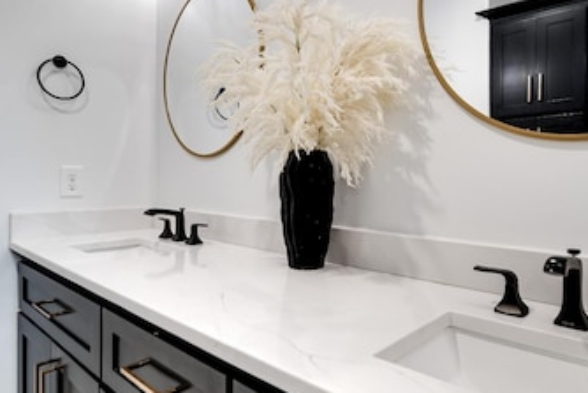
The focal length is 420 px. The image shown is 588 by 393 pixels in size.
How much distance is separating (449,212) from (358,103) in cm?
34

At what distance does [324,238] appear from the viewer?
110 centimetres

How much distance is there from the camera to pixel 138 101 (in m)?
1.90

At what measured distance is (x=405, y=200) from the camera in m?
1.06

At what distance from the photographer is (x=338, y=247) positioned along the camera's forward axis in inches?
46.5

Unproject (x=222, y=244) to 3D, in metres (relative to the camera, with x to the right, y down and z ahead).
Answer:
(-0.25, 0.17, 1.54)

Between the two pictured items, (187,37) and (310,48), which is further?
(187,37)

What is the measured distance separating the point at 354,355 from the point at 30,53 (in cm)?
164

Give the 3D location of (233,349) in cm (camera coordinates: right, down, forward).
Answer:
(-8, 22, 61)

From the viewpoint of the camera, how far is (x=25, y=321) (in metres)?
1.49

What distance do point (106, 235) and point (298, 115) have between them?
43.4 inches

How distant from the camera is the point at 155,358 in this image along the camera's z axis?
0.80 meters

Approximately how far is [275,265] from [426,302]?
47 centimetres

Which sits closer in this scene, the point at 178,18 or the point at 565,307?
the point at 565,307

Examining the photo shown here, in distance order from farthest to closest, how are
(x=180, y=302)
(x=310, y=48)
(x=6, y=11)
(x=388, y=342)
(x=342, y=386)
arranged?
(x=6, y=11) → (x=310, y=48) → (x=180, y=302) → (x=388, y=342) → (x=342, y=386)

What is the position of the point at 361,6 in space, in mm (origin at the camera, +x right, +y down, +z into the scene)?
(194, -532, 1143)

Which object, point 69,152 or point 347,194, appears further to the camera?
point 69,152

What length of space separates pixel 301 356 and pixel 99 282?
22.7 inches

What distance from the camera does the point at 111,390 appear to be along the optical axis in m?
0.96

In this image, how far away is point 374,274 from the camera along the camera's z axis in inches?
42.2

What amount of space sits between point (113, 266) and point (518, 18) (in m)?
1.13

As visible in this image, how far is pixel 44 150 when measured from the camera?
1.64 metres

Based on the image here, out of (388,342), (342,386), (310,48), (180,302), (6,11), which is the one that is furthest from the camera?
(6,11)
